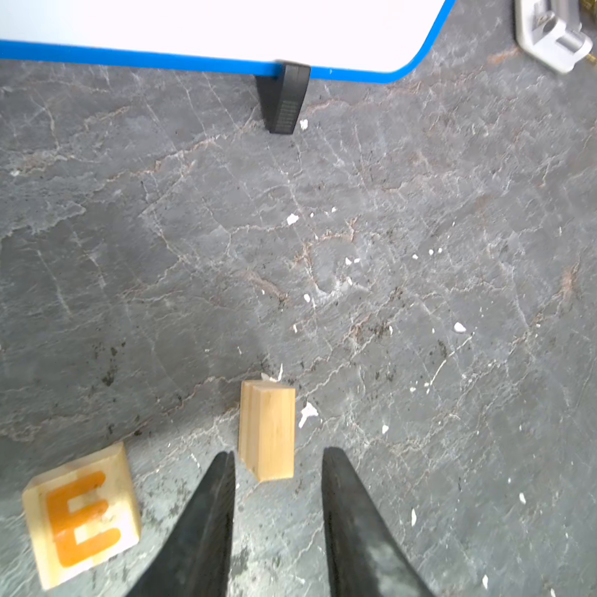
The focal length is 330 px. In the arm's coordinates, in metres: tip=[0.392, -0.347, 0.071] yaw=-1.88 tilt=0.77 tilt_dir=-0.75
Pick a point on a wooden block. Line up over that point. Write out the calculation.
Wooden block: at (82, 515)
Going straight down, the gripper lands at: (250, 450)
Error right in the image ~ -0.053 m
Error up in the image ~ -0.017 m
Image right, in the arm's axes = (cos(yaw), sin(yaw)) = (cos(-1.88), sin(-1.88)) = (-0.304, -0.953)
Image up, in the arm's axes = (-sin(yaw), cos(yaw)) = (0.953, -0.304)
Move = error right * image right + error up * image up = -0.053 * (-0.304, -0.953) + (-0.017) * (0.953, -0.304) = (0.000, 0.056) m
Target = tip + move = (0.392, -0.347) + (0.000, 0.056) = (0.392, -0.291) m
Distance to move = sqrt(0.000**2 + 0.056**2) = 0.056 m
Already lined up (within 0.02 m)? 0.056 >= 0.02, so no
